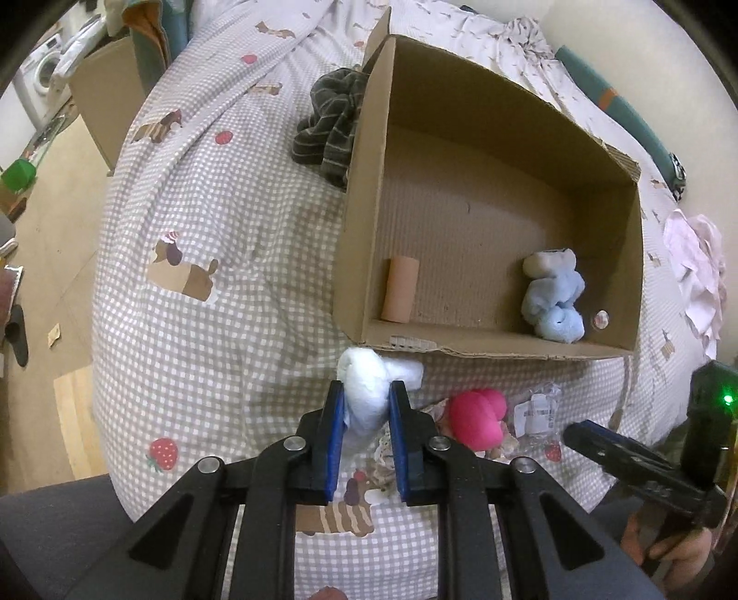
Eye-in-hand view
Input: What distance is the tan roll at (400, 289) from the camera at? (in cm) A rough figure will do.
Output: approx. 21 cm
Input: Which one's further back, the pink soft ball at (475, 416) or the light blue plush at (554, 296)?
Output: the light blue plush
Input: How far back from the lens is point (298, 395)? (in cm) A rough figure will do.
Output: approx. 17 cm
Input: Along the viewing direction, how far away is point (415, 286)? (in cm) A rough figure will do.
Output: approx. 22 cm
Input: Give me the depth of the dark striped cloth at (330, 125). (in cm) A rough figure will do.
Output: approx. 22 cm
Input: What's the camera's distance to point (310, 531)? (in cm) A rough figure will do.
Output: approx. 15 cm
